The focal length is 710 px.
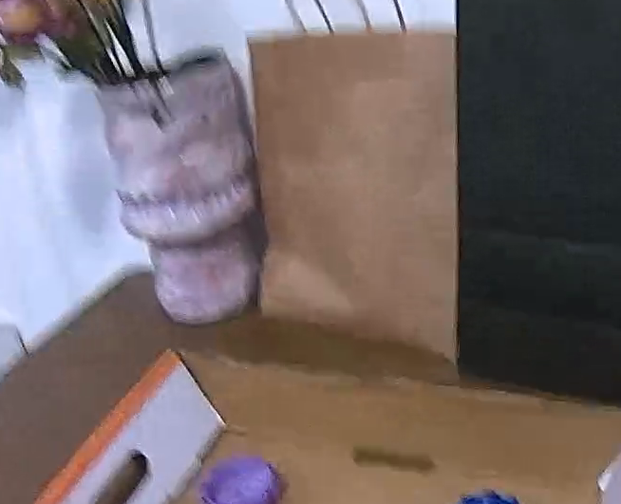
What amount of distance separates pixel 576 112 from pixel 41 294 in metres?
0.835

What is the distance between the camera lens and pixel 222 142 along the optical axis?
24.71 inches

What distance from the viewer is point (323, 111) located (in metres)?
0.585

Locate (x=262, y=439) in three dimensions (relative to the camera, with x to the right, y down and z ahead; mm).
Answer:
(-37, 138, 512)

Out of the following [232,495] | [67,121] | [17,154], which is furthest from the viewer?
[17,154]

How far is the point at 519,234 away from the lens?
0.487 meters

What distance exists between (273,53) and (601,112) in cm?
29.6

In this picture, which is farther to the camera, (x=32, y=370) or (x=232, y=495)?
(x=32, y=370)

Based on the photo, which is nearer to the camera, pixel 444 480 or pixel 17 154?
pixel 444 480

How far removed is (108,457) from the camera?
43.2 centimetres

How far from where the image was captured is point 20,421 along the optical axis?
58.4 cm

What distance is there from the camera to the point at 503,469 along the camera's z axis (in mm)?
439

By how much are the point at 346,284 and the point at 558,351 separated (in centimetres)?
19.8

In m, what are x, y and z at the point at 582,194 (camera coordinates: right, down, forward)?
(0.180, -0.043, 0.450)

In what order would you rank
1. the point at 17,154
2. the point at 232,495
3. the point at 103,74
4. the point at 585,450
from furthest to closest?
the point at 17,154, the point at 103,74, the point at 232,495, the point at 585,450

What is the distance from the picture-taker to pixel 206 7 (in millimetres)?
655

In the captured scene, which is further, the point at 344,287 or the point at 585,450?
the point at 344,287

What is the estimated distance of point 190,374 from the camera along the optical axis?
51.2cm

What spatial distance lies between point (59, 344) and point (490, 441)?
1.513 feet

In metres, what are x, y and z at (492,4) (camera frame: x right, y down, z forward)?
(0.112, -0.165, 0.431)

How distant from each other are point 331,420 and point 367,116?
24.1cm

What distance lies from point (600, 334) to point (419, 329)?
0.522 ft

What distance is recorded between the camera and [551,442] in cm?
41.4
